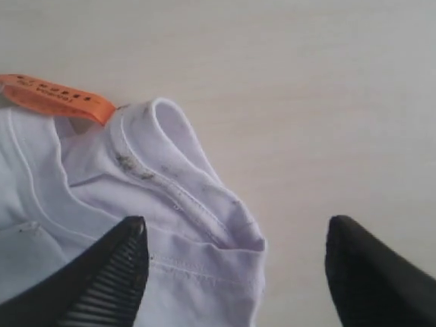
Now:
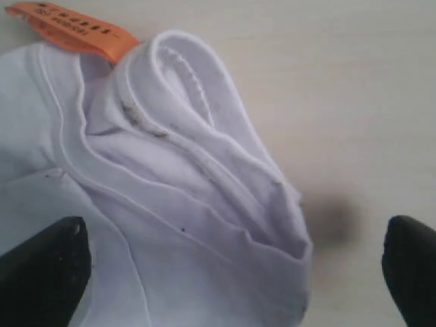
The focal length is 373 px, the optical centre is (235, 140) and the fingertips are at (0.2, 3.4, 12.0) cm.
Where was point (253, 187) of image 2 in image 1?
[215, 208]
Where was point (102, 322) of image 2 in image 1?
out of view
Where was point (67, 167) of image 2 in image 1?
[42, 219]
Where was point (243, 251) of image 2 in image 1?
[210, 259]
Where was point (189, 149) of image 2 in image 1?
[167, 186]
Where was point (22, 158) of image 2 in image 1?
out of view
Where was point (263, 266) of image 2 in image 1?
[230, 267]
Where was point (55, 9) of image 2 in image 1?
[32, 80]
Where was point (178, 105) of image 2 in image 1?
[173, 151]
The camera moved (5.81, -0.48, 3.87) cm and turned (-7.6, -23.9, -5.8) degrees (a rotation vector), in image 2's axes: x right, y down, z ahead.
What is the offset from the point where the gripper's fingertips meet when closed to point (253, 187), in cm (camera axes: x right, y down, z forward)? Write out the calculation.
In image 1: (215, 208)
Lens distortion: small
Corrected for the turn = (215, 208) rotated by (7.6, 23.9, 5.8) degrees = (371, 166)
Parallax in x = 371 - 253 = 118 px
Pixels from centre = 371 - 235 = 136 px
Depth = (focal length × move right - pixels from centre × move ahead) / parallax = (373 × 5.81 - 136 × 3.87) / 118 = (2167.13 - 526.32) / 118 = 1640.81 / 118 = 13.9 cm
Right of the camera = (x - centre x) × depth / focal length = (253 - 235) × 13.9 / 373 = 0.7 cm
Down from the camera = (y - centre y) × depth / focal length = (187 - 140) × 13.9 / 373 = 1.8 cm
Offset = (right, down, depth) - fingertips = (0.7, 1.8, 13.9) - (0.2, 3.4, 12.0) = (0.5, -1.6, 1.9) cm
Between the fingers? no
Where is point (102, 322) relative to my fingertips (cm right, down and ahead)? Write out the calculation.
In image 1: out of view, so can't triangulate
Estimated depth ≈ 17.9 cm
Right of the camera ≈ -6.3 cm
Down from the camera ≈ 8.6 cm
Offset = (right, down, depth) - fingertips = (-6.3, 8.6, 17.9) - (0.2, 3.4, 12.0) = (-6.5, 5.2, 5.9) cm
Between the fingers? no
